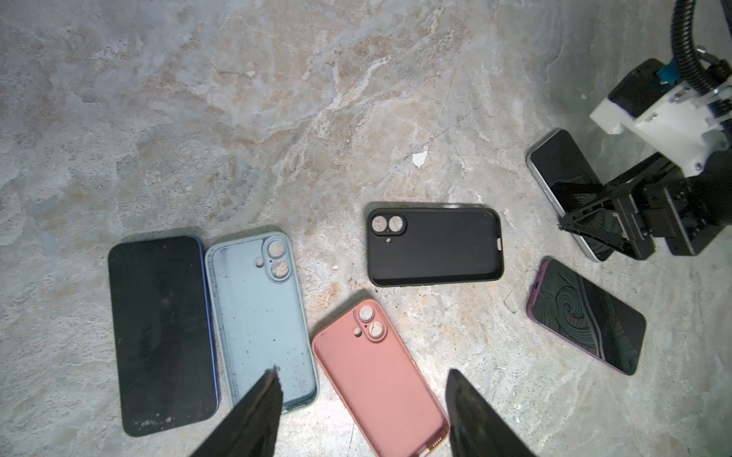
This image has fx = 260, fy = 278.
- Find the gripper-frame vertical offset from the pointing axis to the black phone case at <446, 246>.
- down: 4.6 centimeters
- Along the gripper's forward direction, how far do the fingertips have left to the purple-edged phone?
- roughly 16.1 centimeters
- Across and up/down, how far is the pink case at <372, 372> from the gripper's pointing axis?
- right: 1.3 centimeters, down: 13.5 centimeters
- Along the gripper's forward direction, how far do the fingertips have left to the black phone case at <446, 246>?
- roughly 17.9 centimeters
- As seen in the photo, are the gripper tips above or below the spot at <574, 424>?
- above
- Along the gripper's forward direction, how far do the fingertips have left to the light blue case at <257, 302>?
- roughly 12.4 centimeters
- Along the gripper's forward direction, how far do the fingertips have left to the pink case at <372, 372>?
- roughly 10.5 centimeters
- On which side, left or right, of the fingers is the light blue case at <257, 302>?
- left
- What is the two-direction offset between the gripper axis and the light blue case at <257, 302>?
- left: 9.2 centimeters, down: 6.9 centimeters
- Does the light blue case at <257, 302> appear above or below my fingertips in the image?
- above
